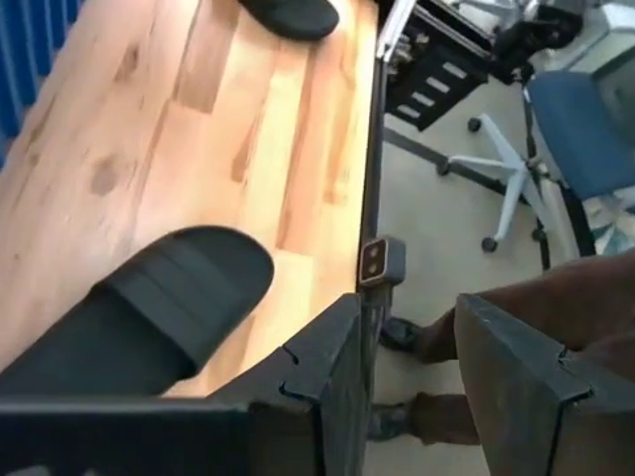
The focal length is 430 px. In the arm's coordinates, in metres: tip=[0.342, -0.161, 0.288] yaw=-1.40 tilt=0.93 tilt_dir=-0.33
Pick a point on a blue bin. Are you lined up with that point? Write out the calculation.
Blue bin: at (23, 32)
Going straight down, the gripper lands at: (187, 398)
Error right in the picture: about -0.151 m
Error up in the picture: about 0.197 m
Picture right, in the arm's axes = (cos(yaw), sin(yaw)) = (cos(-1.40), sin(-1.40)) = (0.170, -0.985)
Picture up, in the arm's axes = (-sin(yaw), cos(yaw)) = (0.985, 0.170)
Move = error right * picture right + error up * picture up = -0.151 * (0.170, -0.985) + 0.197 * (0.985, 0.170) = (0.168, 0.182) m
Goal = tip + move = (0.342, -0.161) + (0.168, 0.182) = (0.510, 0.021) m
Distance to move = sqrt(0.168^2 + 0.182^2) = 0.248 m
Lined up (within 0.02 m)? 0.248 >= 0.02, so no
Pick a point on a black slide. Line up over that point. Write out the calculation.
Black slide: at (138, 337)
Going straight down, the gripper lands at: (187, 398)
Error right in the picture: about -0.046 m
Error up in the picture: about 0.035 m
Picture right, in the arm's axes = (cos(yaw), sin(yaw)) = (cos(-1.40), sin(-1.40)) = (0.170, -0.985)
Picture up, in the arm's axes = (-sin(yaw), cos(yaw)) = (0.985, 0.170)
Move = error right * picture right + error up * picture up = -0.046 * (0.170, -0.985) + 0.035 * (0.985, 0.170) = (0.027, 0.051) m
Goal = tip + move = (0.342, -0.161) + (0.027, 0.051) = (0.369, -0.110) m
Distance to move = sqrt(0.027^2 + 0.051^2) = 0.058 m
Already lined up (within 0.02 m)? 0.058 >= 0.02, so no
